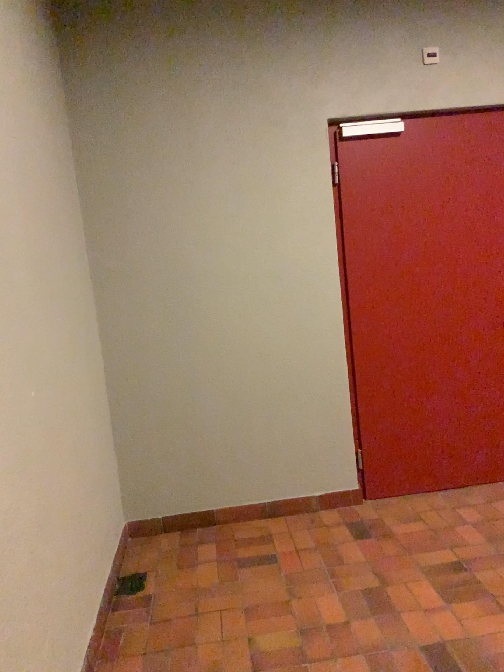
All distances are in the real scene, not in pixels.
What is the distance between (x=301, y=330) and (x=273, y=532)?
1108 mm

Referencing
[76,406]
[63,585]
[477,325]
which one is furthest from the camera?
[477,325]

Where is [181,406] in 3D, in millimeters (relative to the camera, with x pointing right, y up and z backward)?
(-390, -438, -3121)

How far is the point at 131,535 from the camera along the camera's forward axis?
10.1 feet

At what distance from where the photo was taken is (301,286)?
3105mm

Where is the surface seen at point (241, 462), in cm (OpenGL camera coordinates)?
(-5, -76, -319)

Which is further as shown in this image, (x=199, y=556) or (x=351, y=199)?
(x=351, y=199)

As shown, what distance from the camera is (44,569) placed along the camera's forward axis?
5.69ft

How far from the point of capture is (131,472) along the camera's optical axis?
3.13 metres

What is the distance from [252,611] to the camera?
2328mm

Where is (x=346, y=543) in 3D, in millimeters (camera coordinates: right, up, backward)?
(482, -1081, -2807)

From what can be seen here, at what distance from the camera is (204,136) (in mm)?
2977

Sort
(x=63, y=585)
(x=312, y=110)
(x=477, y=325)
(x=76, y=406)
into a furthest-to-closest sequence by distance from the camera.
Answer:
1. (x=477, y=325)
2. (x=312, y=110)
3. (x=76, y=406)
4. (x=63, y=585)

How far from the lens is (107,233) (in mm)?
2975

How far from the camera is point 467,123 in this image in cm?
313

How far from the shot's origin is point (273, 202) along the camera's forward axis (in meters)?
3.05

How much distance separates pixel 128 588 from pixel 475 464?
6.90ft

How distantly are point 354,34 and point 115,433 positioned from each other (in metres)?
2.52

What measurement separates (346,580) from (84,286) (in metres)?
1.87

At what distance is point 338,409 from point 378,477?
1.64 ft

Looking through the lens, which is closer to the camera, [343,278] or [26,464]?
[26,464]

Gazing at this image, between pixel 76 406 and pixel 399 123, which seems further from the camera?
pixel 399 123

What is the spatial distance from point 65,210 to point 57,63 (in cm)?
78
